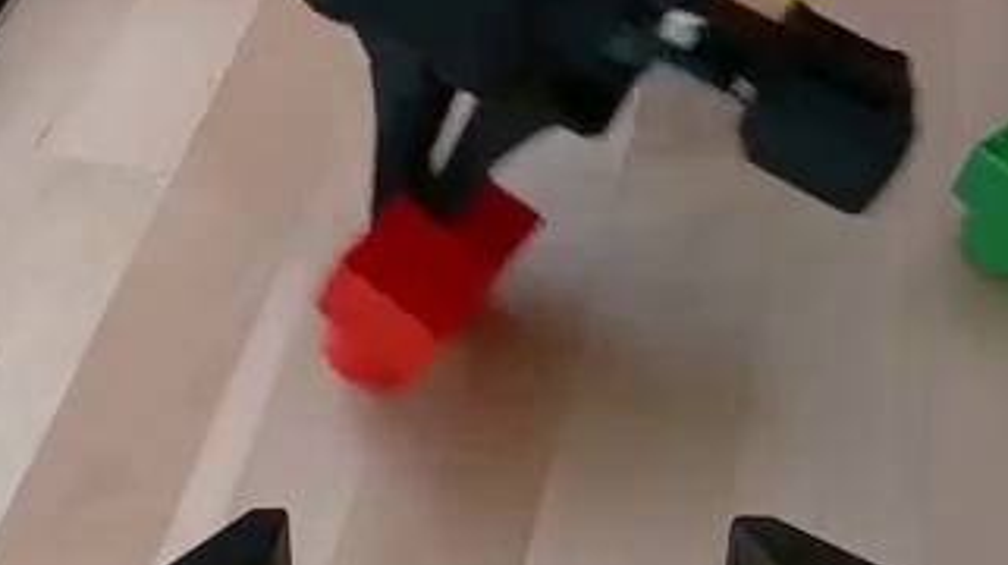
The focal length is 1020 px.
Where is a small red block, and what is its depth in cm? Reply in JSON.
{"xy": [412, 306], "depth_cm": 24.3}
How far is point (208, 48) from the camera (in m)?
0.363
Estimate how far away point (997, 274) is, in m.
0.282
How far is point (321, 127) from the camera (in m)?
0.338
